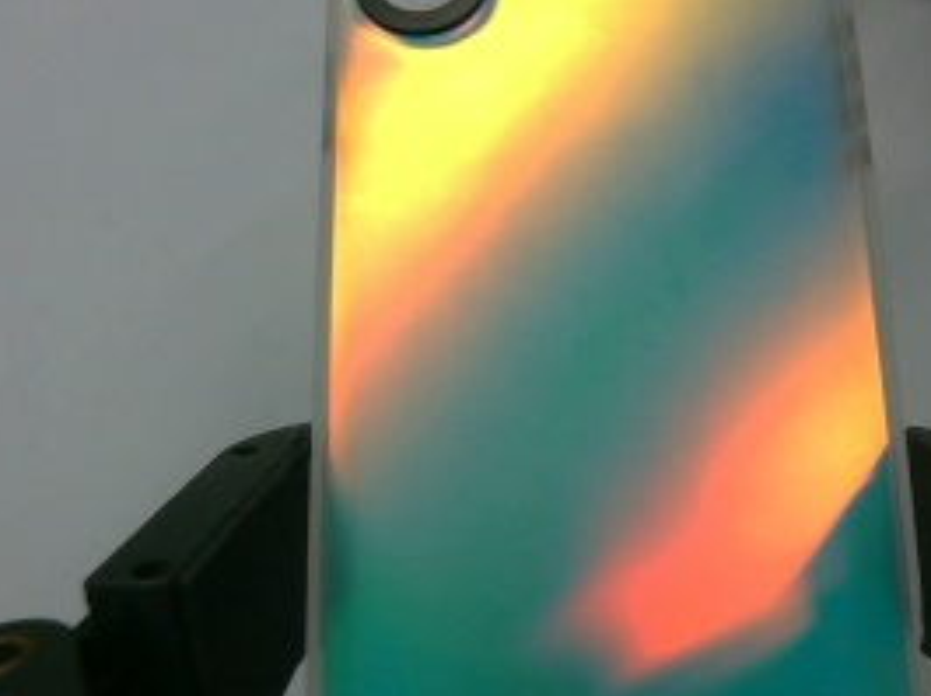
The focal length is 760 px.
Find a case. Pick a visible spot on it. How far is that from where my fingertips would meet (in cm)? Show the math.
Where the fingertips would meet: pixel (611, 467), depth ≈ 11.4 cm
Case: pixel (617, 431), depth ≈ 8.4 cm
Forward = object depth - fingertip depth = 8.4 - 11.4 = -3.0 cm
Right of the fingertips ≈ -0.2 cm
Down from the fingertips ≈ -0.6 cm
Straight-line distance = √(forward² + right² + down²) = √((-3.0)² + (-0.2)² + (-0.6)²) = 3.1 cm
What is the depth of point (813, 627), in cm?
8.2
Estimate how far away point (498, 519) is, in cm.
8.2
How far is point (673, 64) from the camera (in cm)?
8.9
